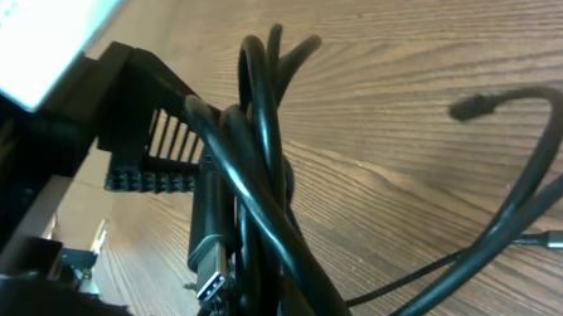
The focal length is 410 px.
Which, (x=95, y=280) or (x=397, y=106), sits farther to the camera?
(x=95, y=280)

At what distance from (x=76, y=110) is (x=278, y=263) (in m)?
0.083

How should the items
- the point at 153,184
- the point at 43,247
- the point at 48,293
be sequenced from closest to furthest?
the point at 48,293, the point at 43,247, the point at 153,184

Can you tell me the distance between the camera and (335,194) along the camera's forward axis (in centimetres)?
40.9

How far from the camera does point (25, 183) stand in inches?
4.59

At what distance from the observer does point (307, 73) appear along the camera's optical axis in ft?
1.598

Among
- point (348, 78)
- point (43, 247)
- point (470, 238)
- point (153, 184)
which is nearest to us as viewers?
point (43, 247)

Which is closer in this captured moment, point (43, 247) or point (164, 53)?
point (43, 247)

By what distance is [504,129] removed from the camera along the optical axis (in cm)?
29.6

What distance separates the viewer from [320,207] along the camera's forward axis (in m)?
0.420

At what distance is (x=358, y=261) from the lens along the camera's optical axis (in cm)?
36.9

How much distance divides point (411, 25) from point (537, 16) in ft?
0.363

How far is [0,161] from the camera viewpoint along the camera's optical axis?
10.5 cm

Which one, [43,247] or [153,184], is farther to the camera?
[153,184]

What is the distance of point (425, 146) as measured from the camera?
1.127ft

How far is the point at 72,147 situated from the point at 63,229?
883mm

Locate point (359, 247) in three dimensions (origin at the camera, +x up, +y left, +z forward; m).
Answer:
(-0.080, -0.070, 0.372)

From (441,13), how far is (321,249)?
24.5 cm

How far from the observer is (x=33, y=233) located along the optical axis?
12.5 cm

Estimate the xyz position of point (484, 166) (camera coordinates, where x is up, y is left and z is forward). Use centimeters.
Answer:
(-0.6, -14.8, 30.2)

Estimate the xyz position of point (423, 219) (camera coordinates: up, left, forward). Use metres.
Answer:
(-0.049, -0.113, 0.329)

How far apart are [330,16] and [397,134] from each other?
188 millimetres

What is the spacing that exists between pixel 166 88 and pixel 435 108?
0.251 metres
